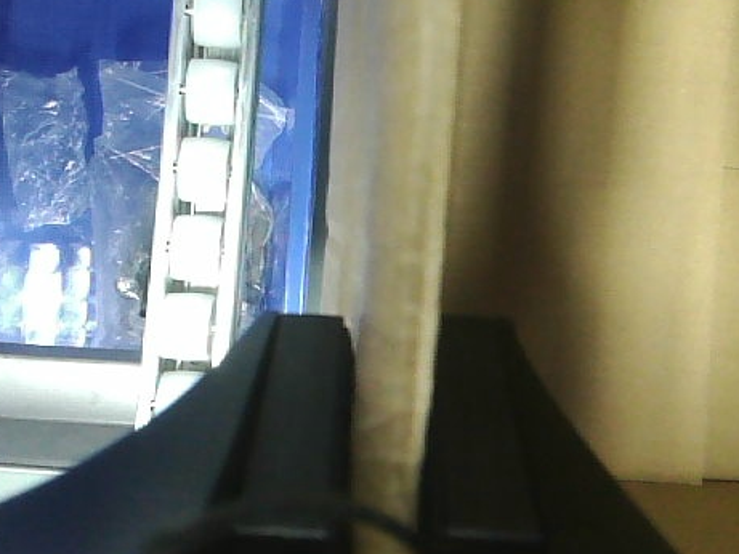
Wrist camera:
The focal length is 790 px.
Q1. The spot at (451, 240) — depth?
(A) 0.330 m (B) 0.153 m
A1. (A)

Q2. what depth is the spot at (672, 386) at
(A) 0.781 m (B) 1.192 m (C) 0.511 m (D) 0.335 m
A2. (D)

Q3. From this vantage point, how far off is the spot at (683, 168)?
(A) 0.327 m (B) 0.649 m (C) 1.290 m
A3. (A)

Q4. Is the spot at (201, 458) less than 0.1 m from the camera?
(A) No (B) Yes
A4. (B)

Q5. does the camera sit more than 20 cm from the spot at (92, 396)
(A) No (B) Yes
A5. (B)

